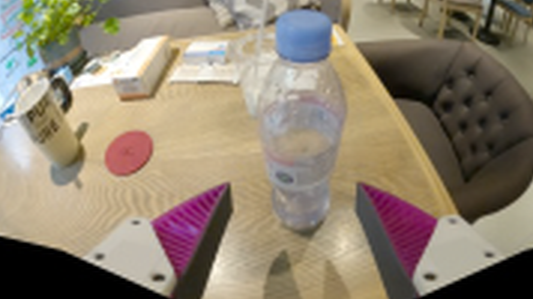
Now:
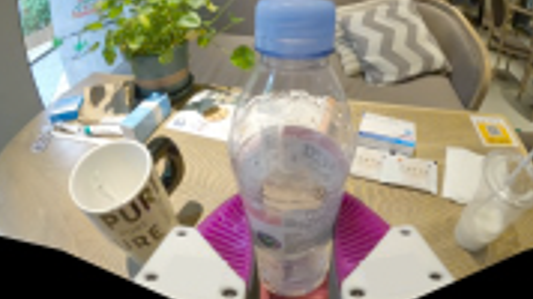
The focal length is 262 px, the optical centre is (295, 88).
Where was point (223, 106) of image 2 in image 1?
[104, 64]
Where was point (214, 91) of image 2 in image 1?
[100, 57]
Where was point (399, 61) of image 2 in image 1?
[265, 5]
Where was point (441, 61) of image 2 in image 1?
out of view
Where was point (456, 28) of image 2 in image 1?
out of view
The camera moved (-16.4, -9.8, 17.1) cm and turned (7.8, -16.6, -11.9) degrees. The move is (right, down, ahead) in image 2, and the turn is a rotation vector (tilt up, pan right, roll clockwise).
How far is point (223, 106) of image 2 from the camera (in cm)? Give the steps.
In image 1: (104, 64)
Lens distortion: too large to triangulate
Depth ≈ 50.5 cm
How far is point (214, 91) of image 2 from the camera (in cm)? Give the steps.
In image 1: (100, 57)
Lens distortion: too large to triangulate
Depth ≈ 55.7 cm
